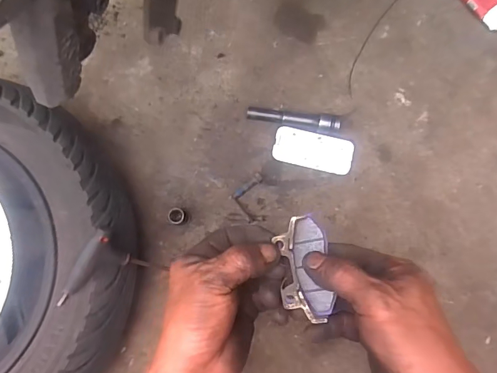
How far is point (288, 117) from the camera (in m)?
0.464
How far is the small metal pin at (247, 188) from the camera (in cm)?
46.4
